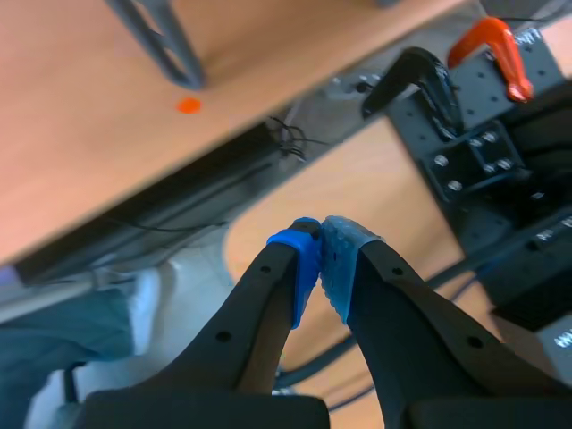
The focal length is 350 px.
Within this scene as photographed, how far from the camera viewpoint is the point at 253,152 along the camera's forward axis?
0.54 metres

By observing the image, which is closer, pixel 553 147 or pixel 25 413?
pixel 553 147

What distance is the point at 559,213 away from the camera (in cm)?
31.1

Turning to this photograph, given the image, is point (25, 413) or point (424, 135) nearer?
point (424, 135)

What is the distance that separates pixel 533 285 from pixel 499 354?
0.39 metres

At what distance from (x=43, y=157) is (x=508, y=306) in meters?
0.54

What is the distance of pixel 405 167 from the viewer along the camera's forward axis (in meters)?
0.38

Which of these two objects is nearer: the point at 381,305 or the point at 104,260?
the point at 381,305

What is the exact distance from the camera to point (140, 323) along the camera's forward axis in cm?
98.1

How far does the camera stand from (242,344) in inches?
2.64

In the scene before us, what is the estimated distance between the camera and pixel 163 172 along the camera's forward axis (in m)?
0.40

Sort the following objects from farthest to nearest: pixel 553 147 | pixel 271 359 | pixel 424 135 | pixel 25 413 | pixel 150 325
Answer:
pixel 150 325 → pixel 25 413 → pixel 424 135 → pixel 553 147 → pixel 271 359

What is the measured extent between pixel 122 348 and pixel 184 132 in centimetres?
76.9

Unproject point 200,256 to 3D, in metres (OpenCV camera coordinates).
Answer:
(-0.274, 0.110, 1.094)

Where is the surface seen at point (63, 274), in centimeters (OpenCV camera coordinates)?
(-40.0, 9.5, 62.0)

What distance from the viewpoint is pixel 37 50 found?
396mm

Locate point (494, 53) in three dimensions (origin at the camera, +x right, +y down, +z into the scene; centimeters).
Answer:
(22.1, -18.2, 37.4)

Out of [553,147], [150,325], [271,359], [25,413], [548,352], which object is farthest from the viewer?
[150,325]

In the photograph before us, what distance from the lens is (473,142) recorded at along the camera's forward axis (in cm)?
35.5

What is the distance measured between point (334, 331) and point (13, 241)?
1.237ft

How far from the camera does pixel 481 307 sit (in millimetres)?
383

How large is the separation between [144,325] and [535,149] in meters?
1.00

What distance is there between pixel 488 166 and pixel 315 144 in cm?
76.5
